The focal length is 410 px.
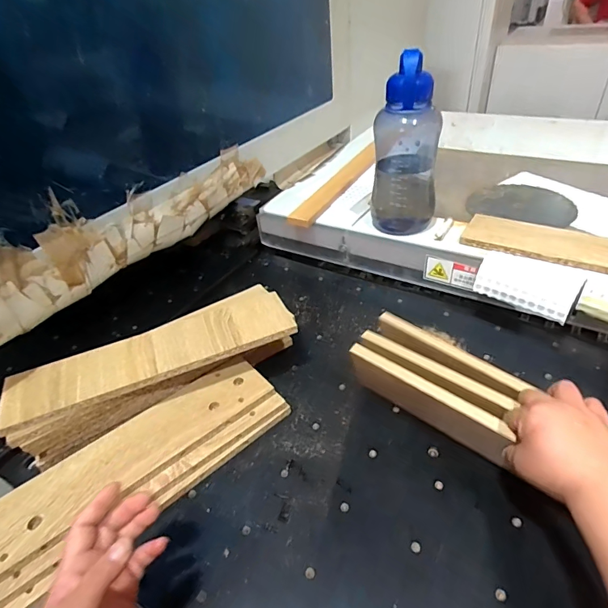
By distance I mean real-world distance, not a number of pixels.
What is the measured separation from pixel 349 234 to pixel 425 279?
157 millimetres

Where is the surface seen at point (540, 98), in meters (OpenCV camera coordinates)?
(1.111, -0.964, 1.925)

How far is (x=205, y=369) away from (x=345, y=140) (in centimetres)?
74.0

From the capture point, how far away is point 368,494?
476 millimetres

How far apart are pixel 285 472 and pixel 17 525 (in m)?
0.289

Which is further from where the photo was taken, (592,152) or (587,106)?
(587,106)

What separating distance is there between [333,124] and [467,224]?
0.466m

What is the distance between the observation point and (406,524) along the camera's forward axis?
44.5 cm

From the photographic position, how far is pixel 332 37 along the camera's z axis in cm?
85.4

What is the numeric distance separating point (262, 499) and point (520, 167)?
2.731 ft

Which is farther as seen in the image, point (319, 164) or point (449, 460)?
point (319, 164)

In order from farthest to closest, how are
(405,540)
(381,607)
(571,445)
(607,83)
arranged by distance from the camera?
(607,83), (405,540), (381,607), (571,445)

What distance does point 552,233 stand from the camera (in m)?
0.626

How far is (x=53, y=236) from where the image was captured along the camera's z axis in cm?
50.0

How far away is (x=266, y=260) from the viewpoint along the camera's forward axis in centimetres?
89.3

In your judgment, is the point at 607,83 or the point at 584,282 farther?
the point at 607,83

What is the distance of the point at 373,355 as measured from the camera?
20.11 inches

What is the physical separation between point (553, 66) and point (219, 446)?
218.6cm

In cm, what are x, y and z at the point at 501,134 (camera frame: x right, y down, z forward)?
(48.5, -41.7, 100.8)

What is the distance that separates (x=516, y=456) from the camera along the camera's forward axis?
37.5 cm

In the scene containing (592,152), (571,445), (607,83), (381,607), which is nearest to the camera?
(571,445)

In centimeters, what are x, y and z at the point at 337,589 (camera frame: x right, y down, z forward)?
(3.3, 28.2, 40.4)

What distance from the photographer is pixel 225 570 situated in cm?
42.0
